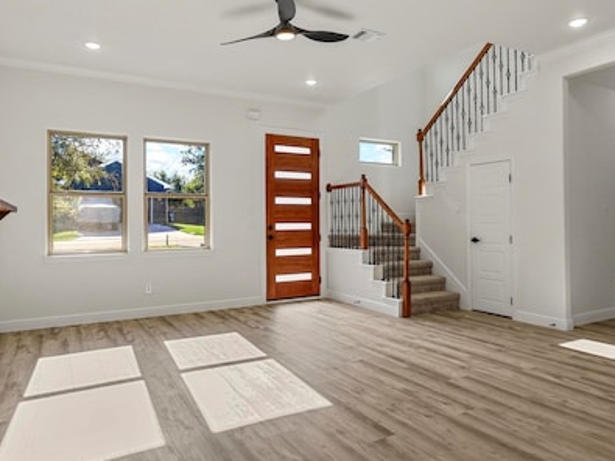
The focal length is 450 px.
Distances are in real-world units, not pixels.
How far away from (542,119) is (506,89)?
2.82 feet

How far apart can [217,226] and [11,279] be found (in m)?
2.45

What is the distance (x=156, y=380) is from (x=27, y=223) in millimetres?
2889

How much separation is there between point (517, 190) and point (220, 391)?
13.6 feet

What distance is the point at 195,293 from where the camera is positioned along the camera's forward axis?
622 centimetres

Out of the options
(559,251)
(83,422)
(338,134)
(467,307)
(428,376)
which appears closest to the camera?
(83,422)

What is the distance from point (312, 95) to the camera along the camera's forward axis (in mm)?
6665

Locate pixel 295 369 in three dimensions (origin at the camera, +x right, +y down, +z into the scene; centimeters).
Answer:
(-10, 114, 380)

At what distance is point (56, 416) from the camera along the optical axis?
2.96 metres

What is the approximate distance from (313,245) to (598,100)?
4.23m

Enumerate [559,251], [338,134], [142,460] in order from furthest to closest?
[338,134]
[559,251]
[142,460]

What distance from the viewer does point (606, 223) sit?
216 inches

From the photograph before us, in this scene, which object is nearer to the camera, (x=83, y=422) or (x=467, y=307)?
(x=83, y=422)

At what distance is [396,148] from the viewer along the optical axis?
28.3ft

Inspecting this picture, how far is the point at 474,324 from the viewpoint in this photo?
5339 mm

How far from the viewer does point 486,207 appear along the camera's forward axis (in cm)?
591

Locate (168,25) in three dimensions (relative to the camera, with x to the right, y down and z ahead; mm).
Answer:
(-1297, -1927, 4203)

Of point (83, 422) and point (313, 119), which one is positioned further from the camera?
point (313, 119)

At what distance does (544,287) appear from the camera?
206 inches

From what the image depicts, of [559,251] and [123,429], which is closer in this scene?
[123,429]

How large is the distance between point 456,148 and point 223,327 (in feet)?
13.7

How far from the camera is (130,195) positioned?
5.79m

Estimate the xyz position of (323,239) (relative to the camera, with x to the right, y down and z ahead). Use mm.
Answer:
(252, 124, 7169)
